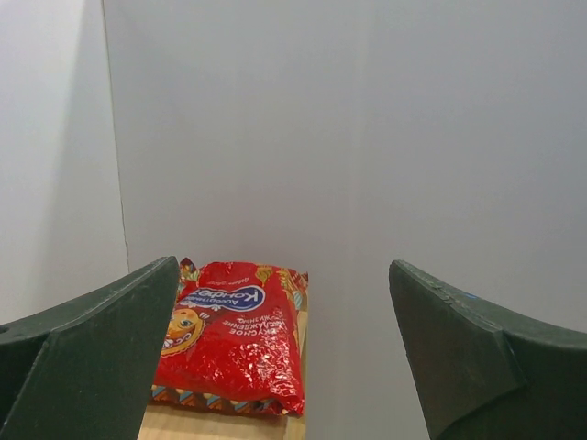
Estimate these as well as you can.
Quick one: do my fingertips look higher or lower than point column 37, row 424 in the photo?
The fingertips are higher in the photo.

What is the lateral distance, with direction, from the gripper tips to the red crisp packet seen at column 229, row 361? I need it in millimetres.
The sideways correction needed to align the end effector with the red crisp packet seen at column 229, row 361 is 53 millimetres left.

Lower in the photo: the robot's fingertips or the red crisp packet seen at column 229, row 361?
In the photo, the red crisp packet seen at column 229, row 361 appears lower than the robot's fingertips.

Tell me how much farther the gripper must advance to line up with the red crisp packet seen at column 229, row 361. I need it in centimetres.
To be level with the red crisp packet seen at column 229, row 361, the gripper must still advance 4 centimetres.

